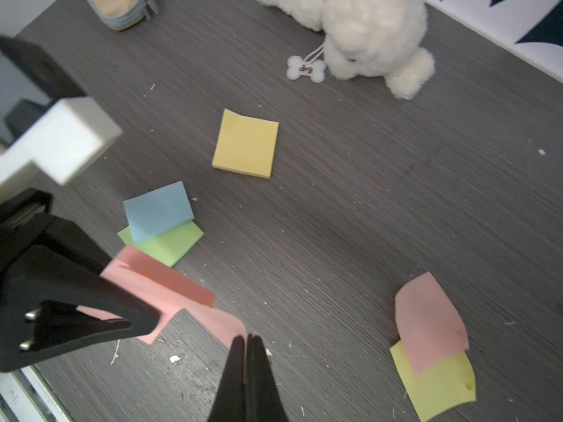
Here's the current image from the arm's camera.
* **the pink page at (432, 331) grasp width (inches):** 2.6
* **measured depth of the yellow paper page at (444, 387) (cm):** 24.4
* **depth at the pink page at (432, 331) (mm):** 248
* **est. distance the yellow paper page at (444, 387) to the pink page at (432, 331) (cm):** 5.3
